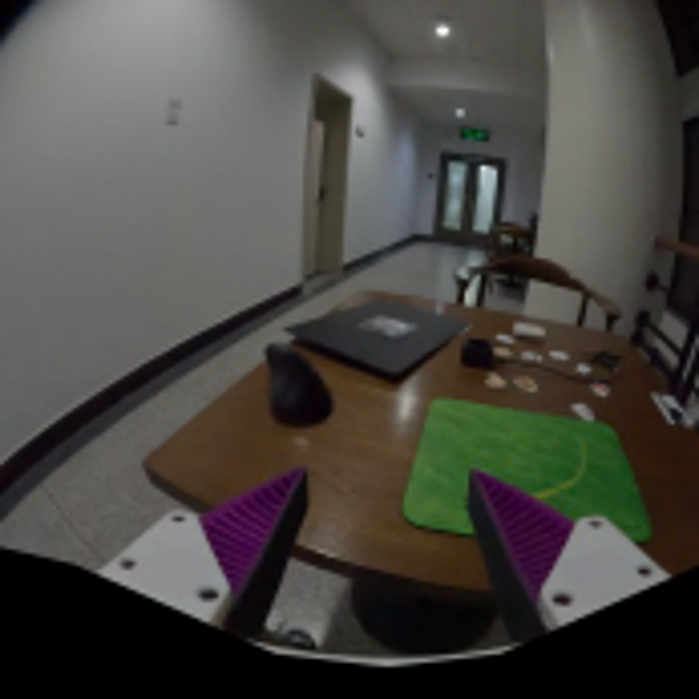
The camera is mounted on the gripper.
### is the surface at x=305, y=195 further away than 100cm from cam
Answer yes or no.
yes

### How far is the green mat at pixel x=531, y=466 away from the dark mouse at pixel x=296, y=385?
27.0cm

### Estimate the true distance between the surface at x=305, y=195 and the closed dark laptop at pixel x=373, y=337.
264.5cm

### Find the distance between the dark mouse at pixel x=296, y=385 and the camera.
39.1cm

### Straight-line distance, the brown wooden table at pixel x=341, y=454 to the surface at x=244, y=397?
15.8cm

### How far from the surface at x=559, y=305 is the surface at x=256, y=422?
174.3cm

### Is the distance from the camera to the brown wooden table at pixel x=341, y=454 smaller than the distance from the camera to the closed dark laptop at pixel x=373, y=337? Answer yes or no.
yes

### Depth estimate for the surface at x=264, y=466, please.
32.7cm

